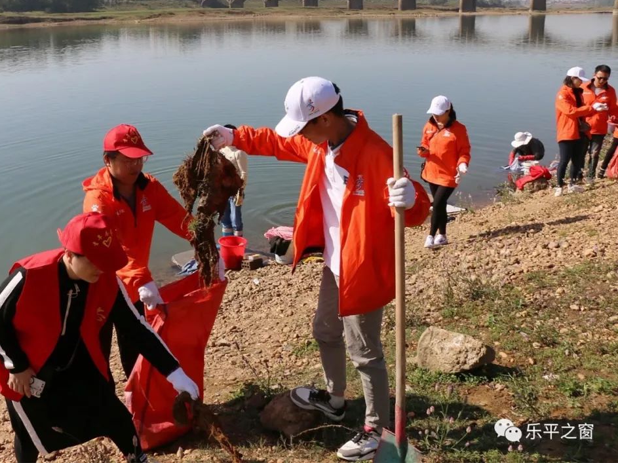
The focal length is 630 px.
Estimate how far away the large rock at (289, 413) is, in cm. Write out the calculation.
Edges: (273, 397), (315, 427)
True size ≈ 32.3 cm
Apparent size = √((315 − 273)² + (427 − 397)²) = 52 px
Depth = focal length × true size / apparent size = 630 × 32.3 / 52 = 391.3 cm
